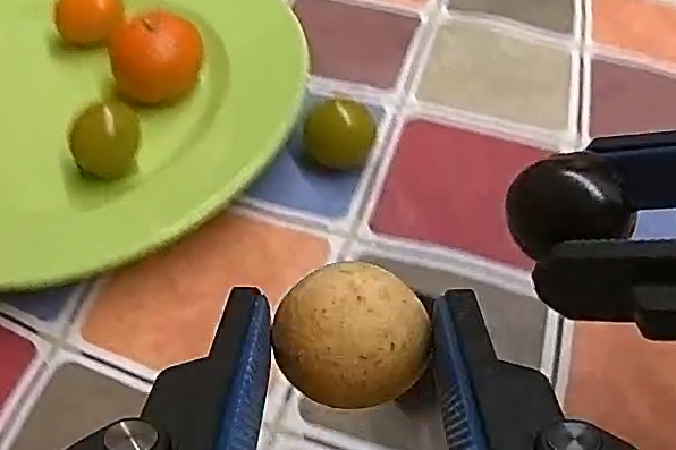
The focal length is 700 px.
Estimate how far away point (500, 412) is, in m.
0.091
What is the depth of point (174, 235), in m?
0.215
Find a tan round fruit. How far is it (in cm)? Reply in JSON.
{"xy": [348, 334], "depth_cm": 11.7}
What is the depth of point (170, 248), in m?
0.235
